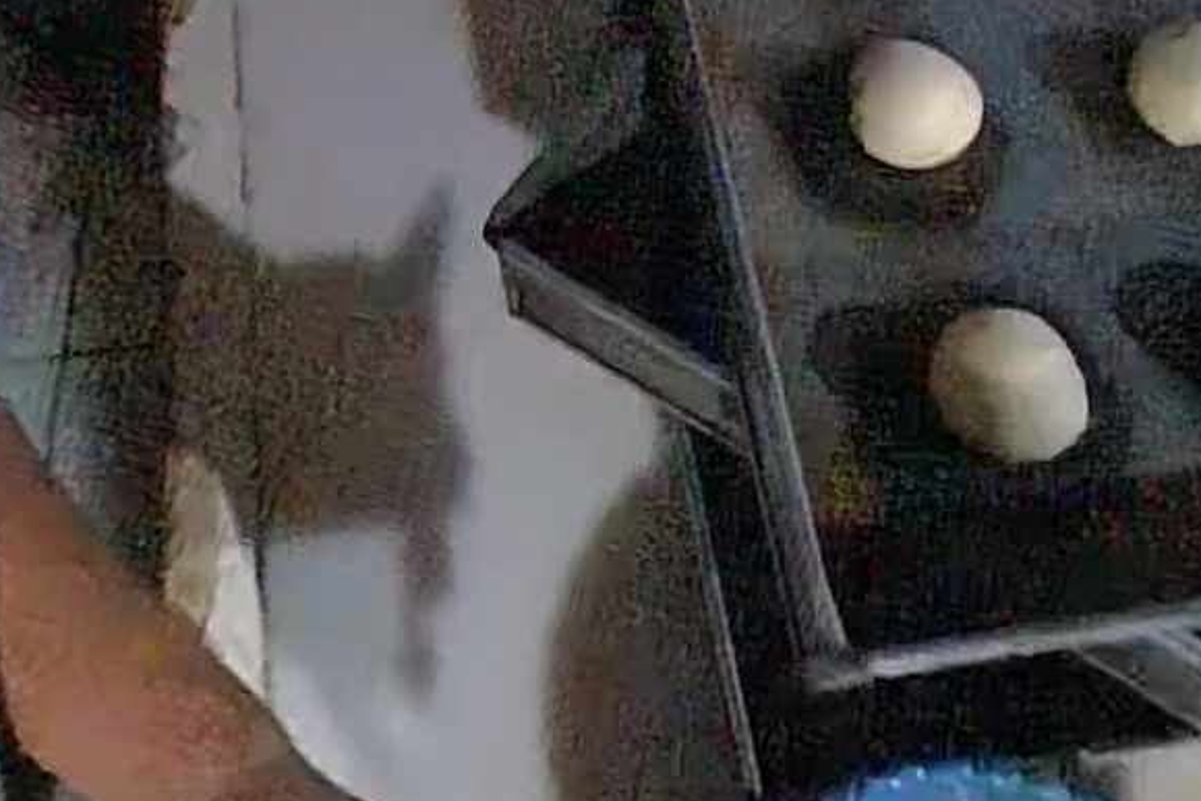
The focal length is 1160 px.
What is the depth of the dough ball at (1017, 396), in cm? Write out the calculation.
Opposite edges: (927, 386), (1087, 386)
True size ≈ 5.2 cm
Apparent size = 1087 - 927 = 160 px
Distance from the camera = focal length × true size / apparent size = 1160 × 5.2 / 160 = 37.7 cm
